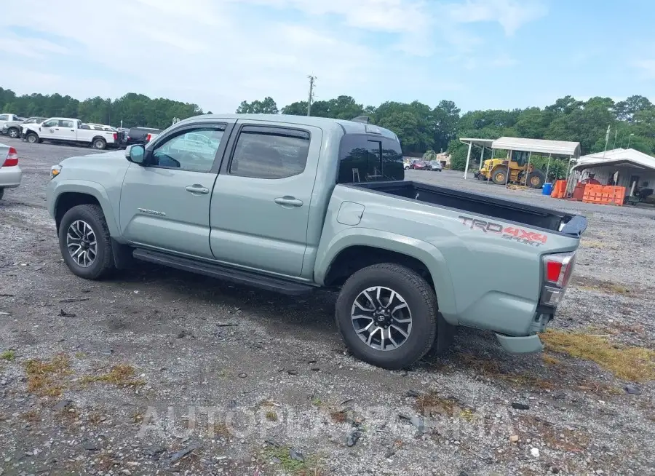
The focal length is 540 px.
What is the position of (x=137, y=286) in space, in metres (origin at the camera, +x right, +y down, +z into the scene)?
(-2.05, 0.52, 5.80)

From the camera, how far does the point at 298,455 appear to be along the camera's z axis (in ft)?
10.2

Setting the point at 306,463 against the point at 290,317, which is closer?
the point at 306,463

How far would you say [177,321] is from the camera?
494cm

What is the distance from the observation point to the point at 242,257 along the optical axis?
4840 millimetres

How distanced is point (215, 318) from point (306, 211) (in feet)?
4.76

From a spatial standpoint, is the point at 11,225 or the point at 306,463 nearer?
the point at 306,463

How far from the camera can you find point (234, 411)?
348cm

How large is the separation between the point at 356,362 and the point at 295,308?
1367 mm

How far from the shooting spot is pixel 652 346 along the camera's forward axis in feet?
17.7

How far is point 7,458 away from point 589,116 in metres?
84.5

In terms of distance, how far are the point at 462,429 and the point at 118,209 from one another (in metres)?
3.89

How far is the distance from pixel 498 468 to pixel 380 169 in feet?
10.1

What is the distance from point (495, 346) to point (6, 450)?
3.94m

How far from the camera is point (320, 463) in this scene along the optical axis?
3029 mm

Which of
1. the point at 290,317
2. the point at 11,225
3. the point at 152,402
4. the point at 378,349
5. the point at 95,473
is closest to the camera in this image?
the point at 95,473

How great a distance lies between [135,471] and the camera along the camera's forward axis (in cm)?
285

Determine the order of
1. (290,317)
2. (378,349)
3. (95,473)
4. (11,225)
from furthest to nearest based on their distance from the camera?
1. (11,225)
2. (290,317)
3. (378,349)
4. (95,473)

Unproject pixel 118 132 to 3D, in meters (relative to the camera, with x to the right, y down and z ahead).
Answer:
(-12.92, -6.56, 33.44)

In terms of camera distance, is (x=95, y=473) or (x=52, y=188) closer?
(x=95, y=473)

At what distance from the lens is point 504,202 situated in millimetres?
5156

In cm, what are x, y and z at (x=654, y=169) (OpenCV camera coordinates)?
(1755, -365, 2894)

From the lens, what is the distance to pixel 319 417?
351cm
